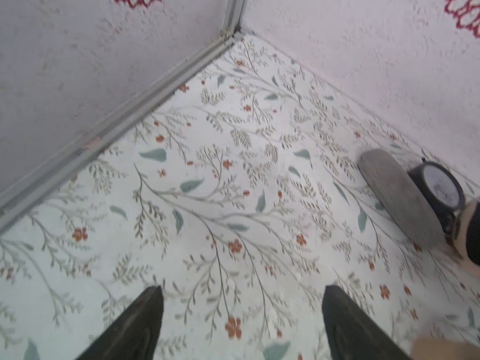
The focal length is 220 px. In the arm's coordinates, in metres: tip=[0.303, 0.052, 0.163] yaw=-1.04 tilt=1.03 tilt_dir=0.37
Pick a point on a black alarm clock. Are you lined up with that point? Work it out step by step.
Black alarm clock: pixel (436, 182)
Spot straight below the gripper: (207, 306)
Gap right in the picture ≈ 0.361 m
Gap up in the picture ≈ 0.168 m
Picture right, in the arm's axes = (cos(yaw), sin(yaw)) = (cos(-1.04), sin(-1.04)) = (0.506, -0.862)
Picture up, in the arm's axes = (-sin(yaw), cos(yaw)) = (0.862, 0.506)
Move = gap right × picture right + gap up × picture up = 0.361 × (0.506, -0.862) + 0.168 × (0.862, 0.506) = (0.327, -0.226) m
Goal = tip + move = (0.303, 0.052) + (0.327, -0.226) = (0.630, -0.174) m
Distance to move = √(0.327² + (-0.226)²) = 0.397 m
Lined up (within 0.02 m)? 0.397 ≥ 0.02, so no
